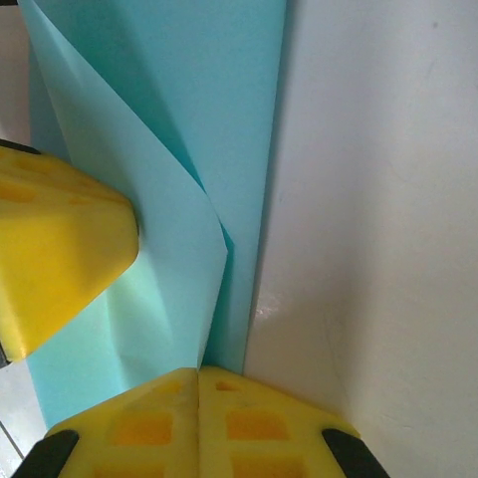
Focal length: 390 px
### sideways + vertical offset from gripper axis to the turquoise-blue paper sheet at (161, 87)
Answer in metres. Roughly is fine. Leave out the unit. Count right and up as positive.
(-0.01, 0.06)

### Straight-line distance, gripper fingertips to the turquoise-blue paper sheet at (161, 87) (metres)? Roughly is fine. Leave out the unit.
0.07

